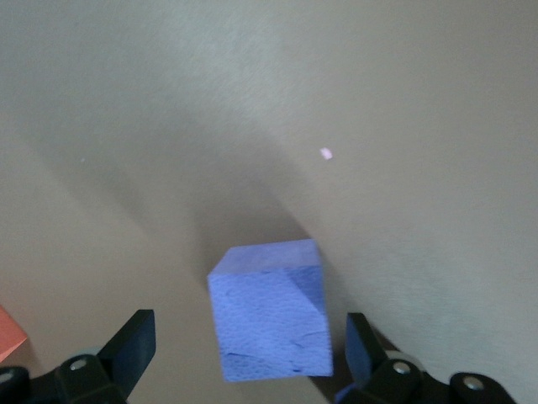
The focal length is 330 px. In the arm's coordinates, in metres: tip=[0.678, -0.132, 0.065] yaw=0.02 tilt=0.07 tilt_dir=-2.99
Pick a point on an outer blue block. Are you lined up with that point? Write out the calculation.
Outer blue block: pixel (266, 286)
Spot straight below the gripper: (252, 323)
Gap right in the image ≈ 0.007 m
Gap up in the image ≈ 0.020 m
Image right, in the arm's axes = (cos(yaw), sin(yaw)) = (cos(0.02), sin(0.02)) = (1.000, 0.020)
Image up, in the arm's axes = (-sin(yaw), cos(yaw)) = (-0.020, 1.000)
Move = gap right × image right + gap up × image up = 0.007 × (1.000, 0.020) + 0.020 × (-0.020, 1.000) = (0.007, 0.020) m
Target = tip + move = (0.678, -0.132) + (0.007, 0.020) = (0.685, -0.112) m
Distance to move = √(0.007² + 0.020²) = 0.021 m
Lined up (within 0.02 m)? 0.021 ≥ 0.02, so no
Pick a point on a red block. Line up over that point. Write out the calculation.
Red block: pixel (13, 334)
Spot straight below the gripper: (252, 323)
Gap right in the image ≈ -0.193 m
Gap up in the image ≈ -0.039 m
Image right, in the arm's axes = (cos(yaw), sin(yaw)) = (cos(0.02), sin(0.02)) = (1.000, 0.020)
Image up, in the arm's axes = (-sin(yaw), cos(yaw)) = (-0.020, 1.000)
Move = gap right × image right + gap up × image up = -0.193 × (1.000, 0.020) + (-0.039) × (-0.020, 1.000) = (-0.192, -0.043) m
Target = tip + move = (0.678, -0.132) + (-0.192, -0.043) = (0.486, -0.175) m
Distance to move = √((-0.192)² + (-0.043)²) = 0.197 m
Lined up before the move (within 0.02 m)? 0.197 ≥ 0.02, so no
